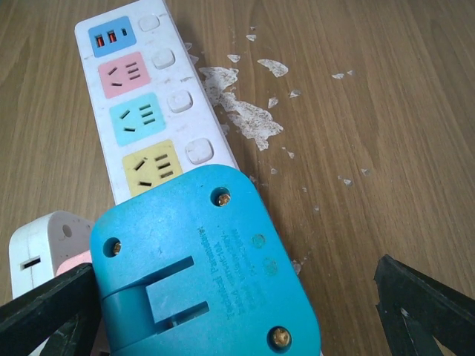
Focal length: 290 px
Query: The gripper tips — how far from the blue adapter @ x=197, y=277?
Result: 2.2 cm.
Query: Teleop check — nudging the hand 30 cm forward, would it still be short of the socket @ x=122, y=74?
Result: No.
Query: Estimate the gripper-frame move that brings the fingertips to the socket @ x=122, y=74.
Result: Left: 8.5 cm, then up: 4.7 cm, then forward: 15.1 cm.
